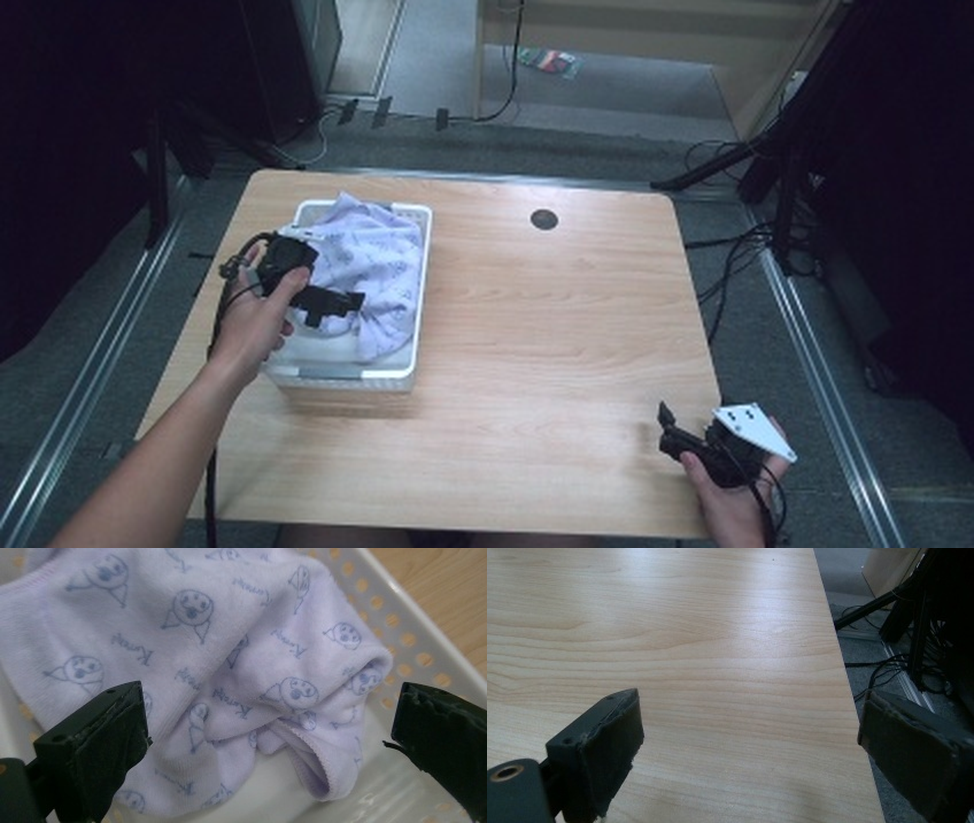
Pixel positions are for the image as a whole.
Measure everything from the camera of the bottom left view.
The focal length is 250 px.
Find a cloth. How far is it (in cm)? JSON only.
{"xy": [247, 679], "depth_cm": 14.5}
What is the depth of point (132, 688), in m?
0.08
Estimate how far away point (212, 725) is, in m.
0.15
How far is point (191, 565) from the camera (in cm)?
13.1
